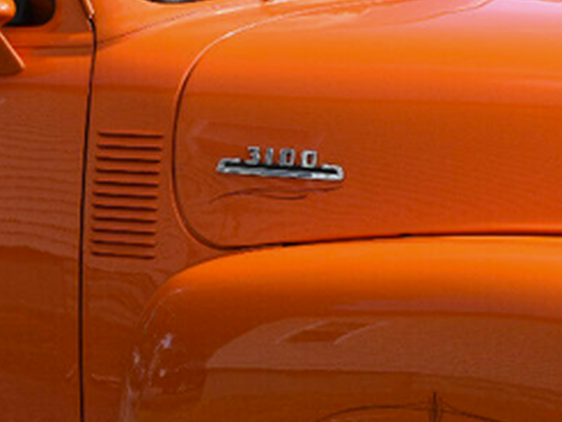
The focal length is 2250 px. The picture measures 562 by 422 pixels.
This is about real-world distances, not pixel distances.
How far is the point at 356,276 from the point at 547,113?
0.45 m

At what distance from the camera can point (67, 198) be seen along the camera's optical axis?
4309 millimetres

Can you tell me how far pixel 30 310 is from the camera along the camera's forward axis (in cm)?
437

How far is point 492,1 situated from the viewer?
4.55 m

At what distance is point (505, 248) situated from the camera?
376 cm

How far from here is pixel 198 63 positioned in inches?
167

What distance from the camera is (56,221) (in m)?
4.32

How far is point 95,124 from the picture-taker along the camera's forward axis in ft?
14.1

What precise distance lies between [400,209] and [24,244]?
0.80 m

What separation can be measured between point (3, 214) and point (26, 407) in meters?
0.38

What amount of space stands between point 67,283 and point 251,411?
583 millimetres

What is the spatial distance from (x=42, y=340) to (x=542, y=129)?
109 centimetres

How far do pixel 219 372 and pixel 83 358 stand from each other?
0.47 metres

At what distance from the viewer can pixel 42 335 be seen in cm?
436

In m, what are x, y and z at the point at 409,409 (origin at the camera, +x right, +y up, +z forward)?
(0.21, -0.32, 3.67)

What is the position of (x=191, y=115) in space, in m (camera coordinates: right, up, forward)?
(-0.17, 0.18, 4.21)

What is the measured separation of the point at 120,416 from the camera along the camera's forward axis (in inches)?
165

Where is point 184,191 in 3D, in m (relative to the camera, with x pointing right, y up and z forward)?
(-0.18, 0.04, 4.19)
